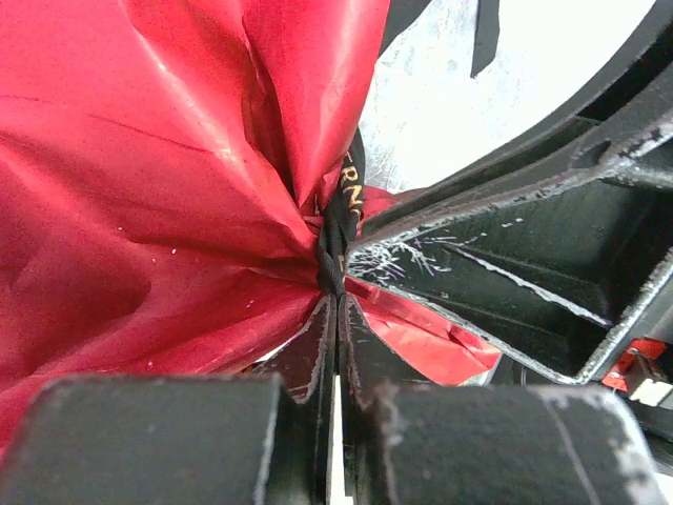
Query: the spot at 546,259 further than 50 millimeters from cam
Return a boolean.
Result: True
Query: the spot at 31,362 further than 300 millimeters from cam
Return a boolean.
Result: False
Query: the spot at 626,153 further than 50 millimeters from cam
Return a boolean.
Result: True
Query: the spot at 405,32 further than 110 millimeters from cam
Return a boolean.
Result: True
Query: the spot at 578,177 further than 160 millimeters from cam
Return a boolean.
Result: False
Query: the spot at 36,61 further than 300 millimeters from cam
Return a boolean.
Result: False
